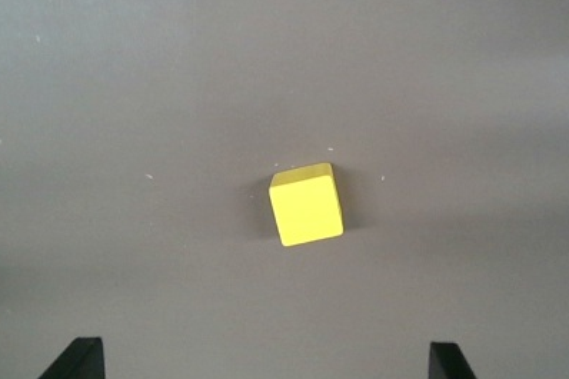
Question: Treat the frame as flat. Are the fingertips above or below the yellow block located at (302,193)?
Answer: Below

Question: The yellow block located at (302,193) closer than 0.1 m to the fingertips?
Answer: No

